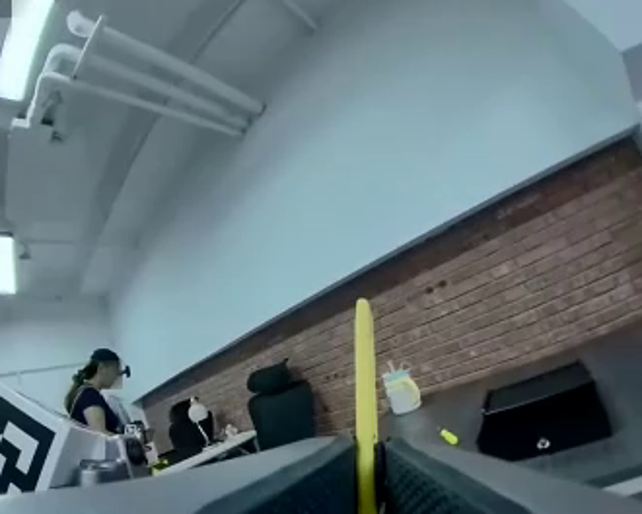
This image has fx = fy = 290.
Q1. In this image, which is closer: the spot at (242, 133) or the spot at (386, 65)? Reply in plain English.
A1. Of the spot at (242, 133) and the spot at (386, 65), the one in front from the camera's view is the spot at (386, 65).

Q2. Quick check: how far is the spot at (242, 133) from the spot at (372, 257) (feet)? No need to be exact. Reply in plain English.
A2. The Euclidean distance from the spot at (242, 133) to the spot at (372, 257) measures 5 feet.

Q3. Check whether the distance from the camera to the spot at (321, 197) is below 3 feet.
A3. No

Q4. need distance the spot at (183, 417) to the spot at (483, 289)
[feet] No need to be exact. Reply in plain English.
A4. In the real scene, the spot at (183, 417) and the spot at (483, 289) are separated by 7 feet, point to point.

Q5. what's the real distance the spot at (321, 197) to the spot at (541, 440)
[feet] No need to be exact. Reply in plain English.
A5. The distance from the spot at (321, 197) to the spot at (541, 440) is 5 feet.

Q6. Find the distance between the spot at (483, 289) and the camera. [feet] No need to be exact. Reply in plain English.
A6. The spot at (483, 289) is at a depth of 4 feet.

